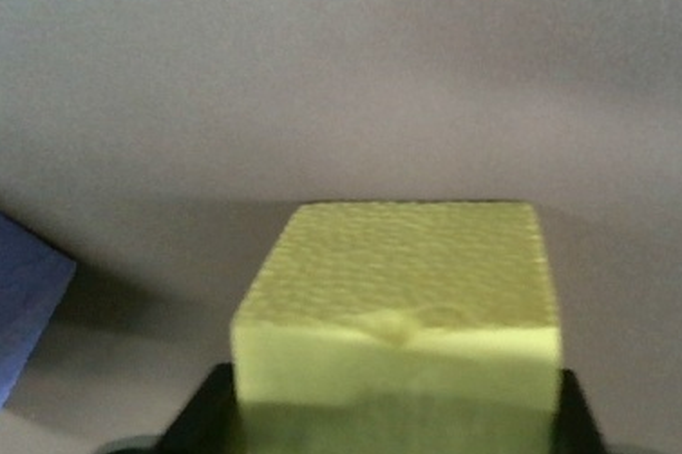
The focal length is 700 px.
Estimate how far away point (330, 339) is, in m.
0.125
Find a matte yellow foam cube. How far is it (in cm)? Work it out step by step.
Position in the image: (398, 337)
Edges: (237, 391), (556, 391)
Size in the image = 556 − 237 = 319 px
Physical size ≈ 5.9 cm
Distance from the camera = focal length × physical size / size in the image = 700 × 5.9 / 319 = 12.9 cm
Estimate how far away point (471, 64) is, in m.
0.167
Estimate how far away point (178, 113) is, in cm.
17.3
